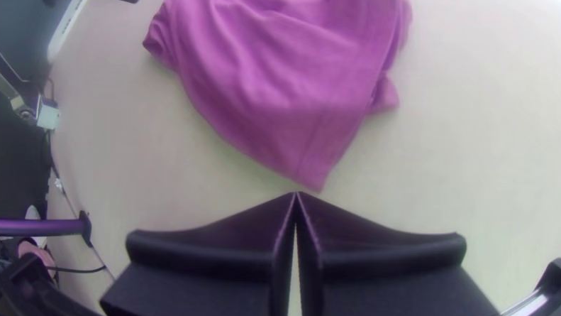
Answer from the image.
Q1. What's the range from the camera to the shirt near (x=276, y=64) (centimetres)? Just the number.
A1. 16.4

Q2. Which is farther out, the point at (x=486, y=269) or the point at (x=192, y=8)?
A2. point at (x=192, y=8)

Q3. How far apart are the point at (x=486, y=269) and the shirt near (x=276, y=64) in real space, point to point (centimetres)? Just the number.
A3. 25.8

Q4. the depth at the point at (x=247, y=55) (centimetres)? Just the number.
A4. 17.3

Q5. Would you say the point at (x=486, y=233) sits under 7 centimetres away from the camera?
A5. No.

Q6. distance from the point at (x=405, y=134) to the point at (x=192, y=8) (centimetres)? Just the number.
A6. 24.9

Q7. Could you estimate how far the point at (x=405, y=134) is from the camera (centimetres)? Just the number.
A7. 18.4

